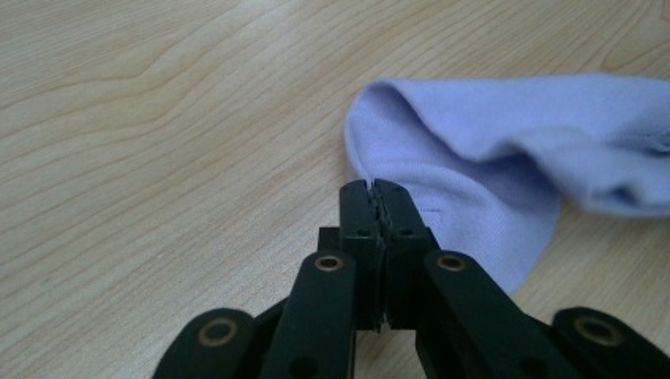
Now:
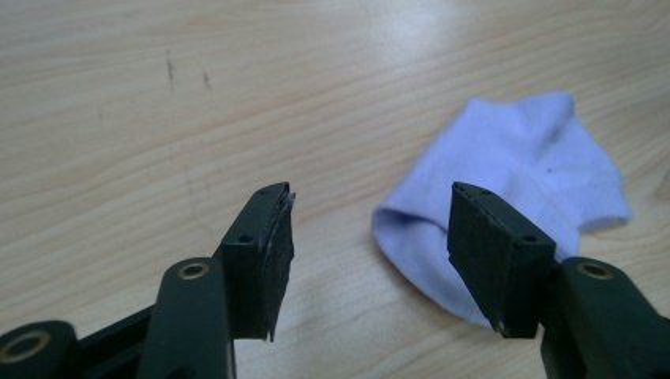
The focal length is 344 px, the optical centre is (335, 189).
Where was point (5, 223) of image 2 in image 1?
out of view
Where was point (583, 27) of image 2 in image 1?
[45, 133]
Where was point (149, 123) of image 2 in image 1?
out of view
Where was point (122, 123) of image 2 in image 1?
out of view
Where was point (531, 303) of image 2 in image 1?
on the gripper
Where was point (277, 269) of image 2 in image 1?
on the gripper
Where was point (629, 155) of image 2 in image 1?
out of view
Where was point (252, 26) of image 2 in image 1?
out of view
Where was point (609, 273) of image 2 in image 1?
on the gripper
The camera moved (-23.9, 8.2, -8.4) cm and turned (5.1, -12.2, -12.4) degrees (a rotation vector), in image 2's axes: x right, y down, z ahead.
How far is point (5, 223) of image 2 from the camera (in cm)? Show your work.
Same point in image 1: out of view, so can't triangulate
Estimated depth ≈ 16.4 cm
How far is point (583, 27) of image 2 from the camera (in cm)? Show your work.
Same point in image 1: (45, 133)
Lens distortion: small
Without the rotation = (45, 133) rotated by (-5.1, 12.2, 12.4) degrees = (168, 124)
Disparity in x = 168 − 583 = -415 px
Pixels from centre = 168 − 335 = -167 px
Depth = (focal length × move right − pixels from centre × move ahead) / disparity = (344 × (-23.9) − (-167) × (-8.4)) / (-415) = (-8221.6 − 1402.8) / (-415) = -9624.4 / (-415) = 23.2 cm
